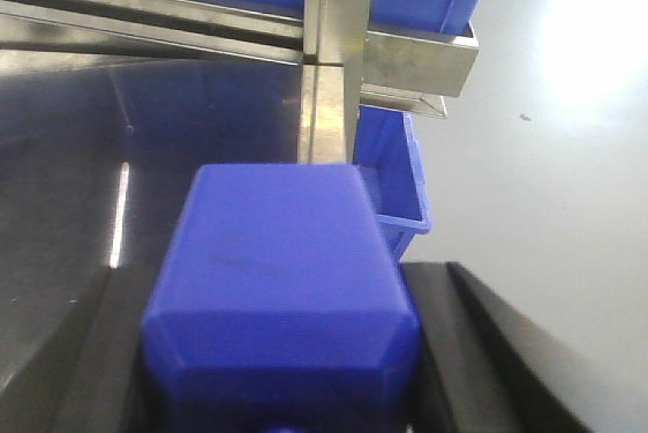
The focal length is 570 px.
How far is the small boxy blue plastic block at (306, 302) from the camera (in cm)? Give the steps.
Physical size ≈ 4.2 cm
Edge pixels: (149, 304), (409, 302)
Size in pixels = √((409 − 149)² + (304 − 302)²) = 260 px
Distance from the camera = focal length × physical size / size in pixels = 570 × 4.2 / 260 = 9.2 cm
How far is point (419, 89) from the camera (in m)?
0.713
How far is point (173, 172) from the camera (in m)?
0.494
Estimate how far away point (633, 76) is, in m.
2.421
